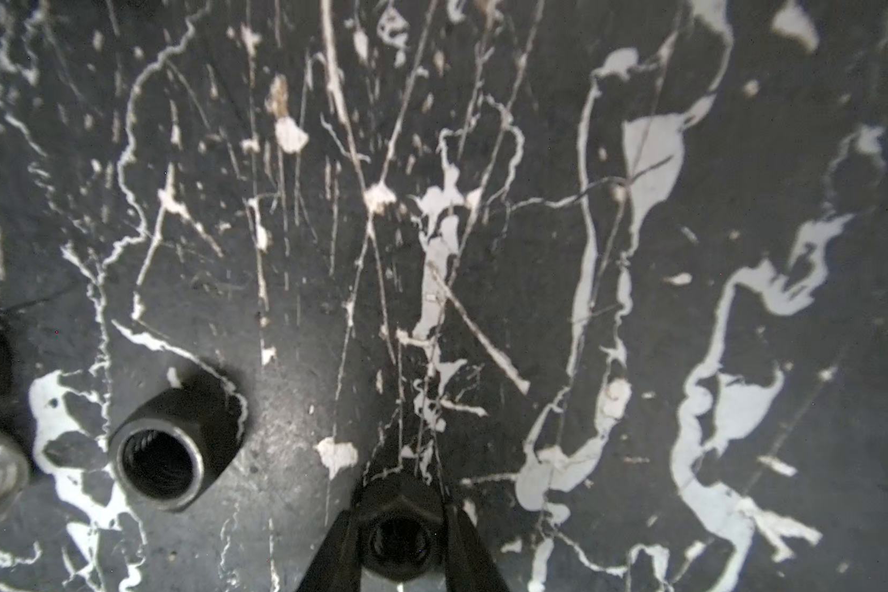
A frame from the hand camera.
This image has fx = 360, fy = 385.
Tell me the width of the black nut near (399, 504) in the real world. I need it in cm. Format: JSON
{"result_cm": 2.0}
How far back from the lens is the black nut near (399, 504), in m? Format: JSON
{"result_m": 0.085}
